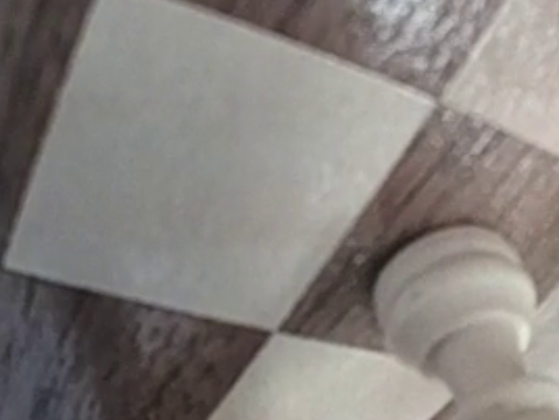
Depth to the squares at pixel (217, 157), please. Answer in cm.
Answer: Close to 5.9 centimetres.
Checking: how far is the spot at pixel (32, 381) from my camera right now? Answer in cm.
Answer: 7.4 centimetres, roughly.
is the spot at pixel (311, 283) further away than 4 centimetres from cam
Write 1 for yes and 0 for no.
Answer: 1
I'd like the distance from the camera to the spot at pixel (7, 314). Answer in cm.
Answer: I'd estimate 6.7 centimetres.
